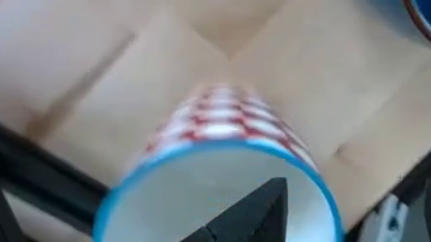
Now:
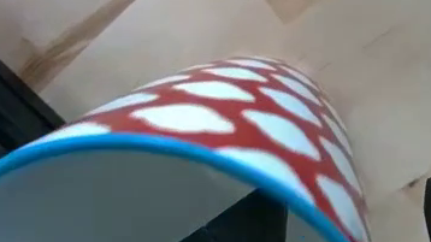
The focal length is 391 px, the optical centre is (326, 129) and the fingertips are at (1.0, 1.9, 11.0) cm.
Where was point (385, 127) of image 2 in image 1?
[314, 114]
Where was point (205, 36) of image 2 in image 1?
[174, 79]
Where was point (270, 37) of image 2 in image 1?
[221, 70]
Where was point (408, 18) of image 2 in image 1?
[313, 41]
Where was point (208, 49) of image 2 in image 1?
[180, 88]
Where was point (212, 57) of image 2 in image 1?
[185, 93]
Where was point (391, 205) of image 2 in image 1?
[330, 167]
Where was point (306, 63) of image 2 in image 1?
[251, 82]
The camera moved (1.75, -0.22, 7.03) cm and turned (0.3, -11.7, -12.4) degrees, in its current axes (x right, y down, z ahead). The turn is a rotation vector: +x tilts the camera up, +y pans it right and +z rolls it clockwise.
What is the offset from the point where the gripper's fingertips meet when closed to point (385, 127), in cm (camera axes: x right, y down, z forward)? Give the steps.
Match in image 1: (314, 114)
Lens distortion: small, but the point shifts too little to triangulate reliably
Depth by eye ≈ 16.8 cm
Right of the camera = (x − centre x) × depth / focal length = (385 − 326) × 16.8 / 391 = 2.5 cm
Down from the camera = (y − centre y) × depth / focal length = (127 − 129) × 16.8 / 391 = -0.1 cm
From the fingertips = (right, down, depth) − fingertips = (2.5, -0.1, 16.8) − (1.0, 1.9, 11.0) = (1.5, -2.0, 5.8) cm
Would the fingertips close on that exact spot? no
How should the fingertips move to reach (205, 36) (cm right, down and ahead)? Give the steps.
Match in image 1: (174, 79)
Lens distortion: small
With the camera's turn undone = (174, 79) rotated by (-0.3, 11.7, 12.4) degrees = (273, 62)
Parallax in x = 273 − 205 = 68 px
Pixels from centre = 273 − 326 = -53 px
Depth = (focal length × move right − pixels from centre × move ahead) / parallax = (391 × 1.75 − (-53) × 7.03) / 68 = (684.25 − (-372.59)) / 68 = 1056.84 / 68 = 15.5 cm
Right of the camera = (x − centre x) × depth / focal length = (205 − 326) × 15.5 / 391 = -4.8 cm
Down from the camera = (y − centre y) × depth / focal length = (36 − 129) × 15.5 / 391 = -3.7 cm
From the fingertips = (right, down, depth) − fingertips = (-4.8, -3.7, 15.5) − (1.0, 1.9, 11.0) = (-5.8, -5.6, 4.5) cm
Would the fingertips close on that exact spot? no
